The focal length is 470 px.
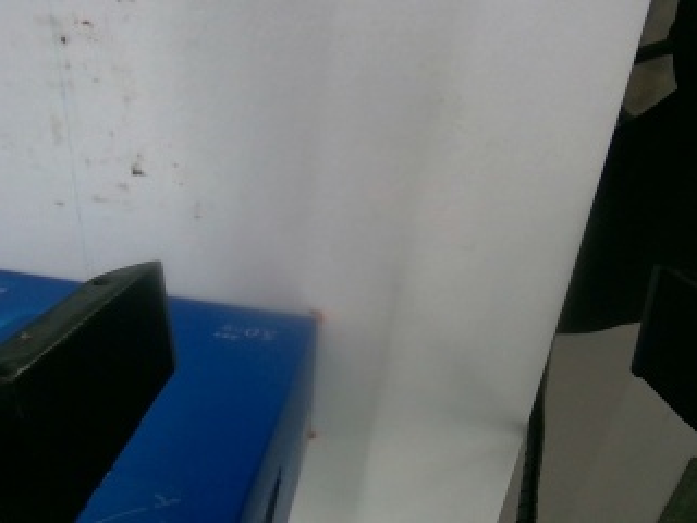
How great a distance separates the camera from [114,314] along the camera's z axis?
0.076 meters

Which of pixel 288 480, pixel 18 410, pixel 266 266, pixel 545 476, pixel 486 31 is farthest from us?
pixel 545 476

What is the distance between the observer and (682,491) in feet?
3.605

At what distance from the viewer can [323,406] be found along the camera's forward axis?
1.061 ft

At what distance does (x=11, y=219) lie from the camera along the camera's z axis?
0.298 meters

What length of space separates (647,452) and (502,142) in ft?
3.744

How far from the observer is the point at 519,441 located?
0.314 metres

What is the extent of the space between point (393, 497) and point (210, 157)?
0.884ft

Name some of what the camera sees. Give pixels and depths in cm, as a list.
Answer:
- blue cardboard box (210, 402): 21.7 cm

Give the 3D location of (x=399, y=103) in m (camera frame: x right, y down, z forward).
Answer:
(0.027, -0.083, 0.247)

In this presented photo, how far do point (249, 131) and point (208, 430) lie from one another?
15.5cm

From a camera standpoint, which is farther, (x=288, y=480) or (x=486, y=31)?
(x=288, y=480)

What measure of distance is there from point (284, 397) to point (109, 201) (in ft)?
0.536

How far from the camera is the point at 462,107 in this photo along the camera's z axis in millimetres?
244

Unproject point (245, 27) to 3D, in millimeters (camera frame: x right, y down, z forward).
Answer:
(-53, -120, 242)

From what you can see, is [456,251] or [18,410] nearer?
[18,410]

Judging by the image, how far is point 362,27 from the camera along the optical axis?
0.236 m

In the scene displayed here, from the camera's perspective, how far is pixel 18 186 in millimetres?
290
